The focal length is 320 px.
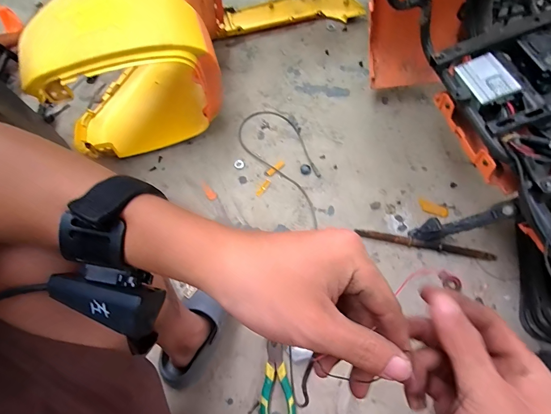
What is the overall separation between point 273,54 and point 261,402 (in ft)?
2.740

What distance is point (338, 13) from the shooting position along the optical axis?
36.77 inches

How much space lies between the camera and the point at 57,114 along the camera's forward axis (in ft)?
2.524

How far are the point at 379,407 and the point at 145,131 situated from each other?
74.9cm

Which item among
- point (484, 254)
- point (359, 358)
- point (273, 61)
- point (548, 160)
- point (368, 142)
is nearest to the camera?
point (359, 358)

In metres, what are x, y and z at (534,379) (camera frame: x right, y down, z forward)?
(0.146, 0.097, 0.179)

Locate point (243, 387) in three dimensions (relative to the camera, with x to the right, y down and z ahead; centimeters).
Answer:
(-5.9, 32.7, 57.6)

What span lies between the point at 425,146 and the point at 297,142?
31.0 cm

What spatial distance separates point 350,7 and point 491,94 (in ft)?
1.889

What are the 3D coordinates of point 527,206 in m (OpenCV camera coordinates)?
(0.389, 0.000, 0.490)

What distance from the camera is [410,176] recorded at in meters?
0.741

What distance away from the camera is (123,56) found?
0.527 m

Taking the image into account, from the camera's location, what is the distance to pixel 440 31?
2.347 feet

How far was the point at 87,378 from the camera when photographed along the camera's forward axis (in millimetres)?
285

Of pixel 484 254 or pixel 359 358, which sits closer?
pixel 359 358

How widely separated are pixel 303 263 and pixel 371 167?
2.081 feet

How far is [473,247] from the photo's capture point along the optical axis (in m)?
0.676

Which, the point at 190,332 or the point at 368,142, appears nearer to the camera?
the point at 190,332

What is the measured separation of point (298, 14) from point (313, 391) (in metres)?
0.967

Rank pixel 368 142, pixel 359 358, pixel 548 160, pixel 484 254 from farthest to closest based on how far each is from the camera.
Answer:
pixel 368 142 > pixel 484 254 > pixel 548 160 > pixel 359 358

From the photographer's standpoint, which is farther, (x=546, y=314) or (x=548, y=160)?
(x=546, y=314)

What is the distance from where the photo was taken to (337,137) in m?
0.779

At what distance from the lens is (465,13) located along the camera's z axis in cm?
60.5
